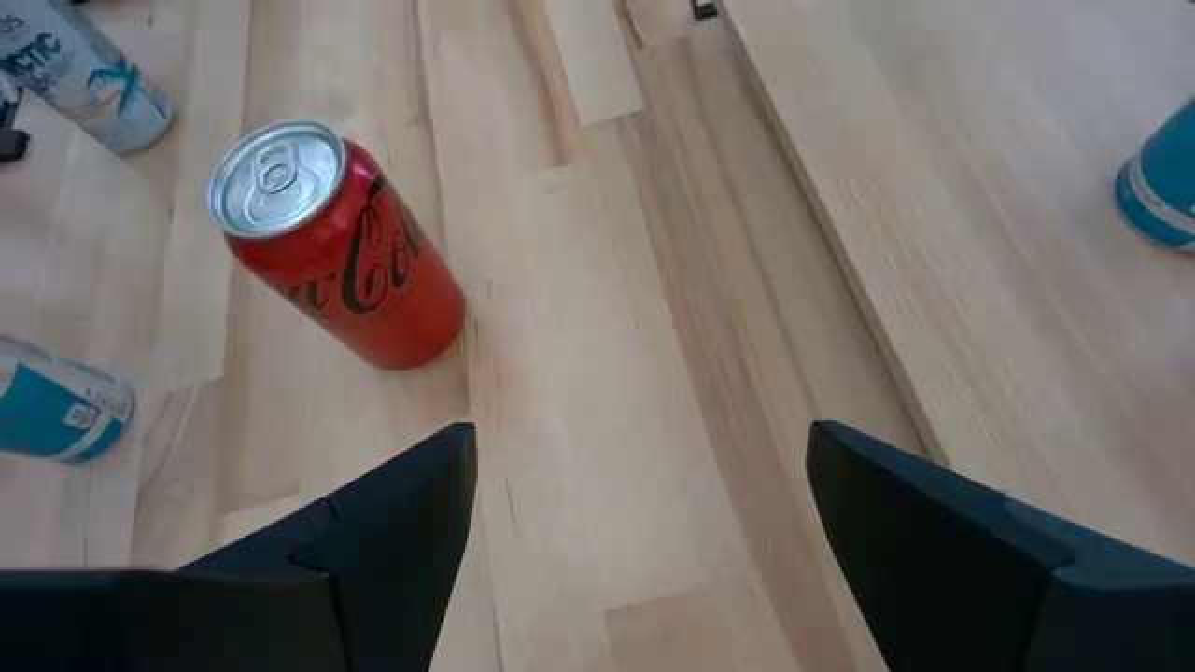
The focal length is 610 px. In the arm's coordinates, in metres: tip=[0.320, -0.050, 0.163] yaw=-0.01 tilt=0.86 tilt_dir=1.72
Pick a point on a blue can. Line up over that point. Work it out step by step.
Blue can: pixel (1154, 180)
Spot straight below the gripper: (686, 567)
Offset right in the image ~ 0.186 m
Offset up in the image ~ 0.127 m
Image right, in the arm's axes = (cos(yaw), sin(yaw)) = (cos(-0.01), sin(-0.01)) = (1.000, -0.010)
Image up, in the arm's axes = (-sin(yaw), cos(yaw)) = (0.010, 1.000)
Move = offset right * image right + offset up * image up = 0.186 * (1.000, -0.010) + 0.127 * (0.010, 1.000) = (0.187, 0.125) m
Goal = tip + move = (0.320, -0.050) + (0.187, 0.125) = (0.507, 0.075) m
Distance to move = sqrt(0.187**2 + 0.125**2) = 0.225 m
Lined up to begin with (within 0.02 m)? 0.225 >= 0.02, so no
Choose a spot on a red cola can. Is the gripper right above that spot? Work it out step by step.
Red cola can: pixel (325, 236)
Spot straight below the gripper: (686, 567)
Offset right in the image ~ -0.119 m
Offset up in the image ~ 0.101 m
Image right, in the arm's axes = (cos(yaw), sin(yaw)) = (cos(-0.01), sin(-0.01)) = (1.000, -0.010)
Image up, in the arm's axes = (-sin(yaw), cos(yaw)) = (0.010, 1.000)
Move = offset right * image right + offset up * image up = -0.119 * (1.000, -0.010) + 0.101 * (0.010, 1.000) = (-0.118, 0.102) m
Goal = tip + move = (0.320, -0.050) + (-0.118, 0.102) = (0.202, 0.052) m
Distance to move = sqrt((-0.118)**2 + 0.102**2) = 0.156 m
Lined up (within 0.02 m)? 0.156 >= 0.02, so no
